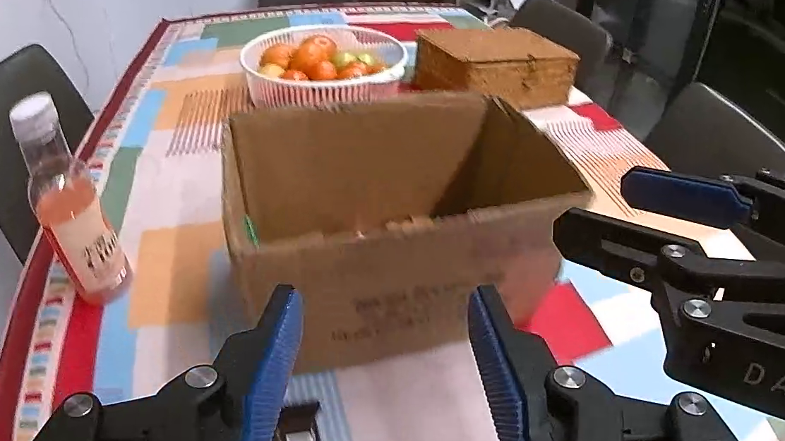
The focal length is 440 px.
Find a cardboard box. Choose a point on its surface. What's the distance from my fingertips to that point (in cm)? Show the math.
Where the fingertips would meet: at (383, 299), depth: about 13.1 cm
Cardboard box: at (387, 207), depth: about 41.9 cm
Ahead = object depth - fingertip depth = 41.9 - 13.1 = 28.8 cm
Right of the fingertips: about 0.3 cm
Down from the fingertips: about -1.4 cm
Distance = sqrt(ahead^2 + right^2 + down^2) = sqrt(28.8^2 + 0.3^2 + (-1.4)^2) = 28.8 cm
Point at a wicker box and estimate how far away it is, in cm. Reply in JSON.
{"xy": [513, 63], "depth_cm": 62.3}
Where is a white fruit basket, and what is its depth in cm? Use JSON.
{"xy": [270, 92], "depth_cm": 57.8}
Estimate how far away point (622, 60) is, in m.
1.676
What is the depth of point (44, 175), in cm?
26.4
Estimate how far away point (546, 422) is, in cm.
7.0
